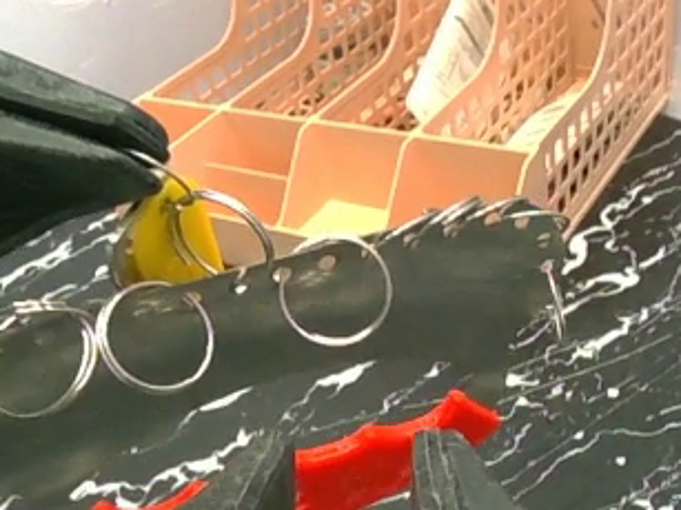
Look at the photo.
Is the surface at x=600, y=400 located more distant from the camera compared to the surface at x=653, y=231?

no

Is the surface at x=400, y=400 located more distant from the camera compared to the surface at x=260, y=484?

yes

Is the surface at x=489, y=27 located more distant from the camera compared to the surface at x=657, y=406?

yes

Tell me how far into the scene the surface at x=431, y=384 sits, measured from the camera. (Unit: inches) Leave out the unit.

19.3

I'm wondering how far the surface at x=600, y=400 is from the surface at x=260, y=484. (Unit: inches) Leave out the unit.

15.0

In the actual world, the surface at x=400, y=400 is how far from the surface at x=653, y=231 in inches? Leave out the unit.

8.4

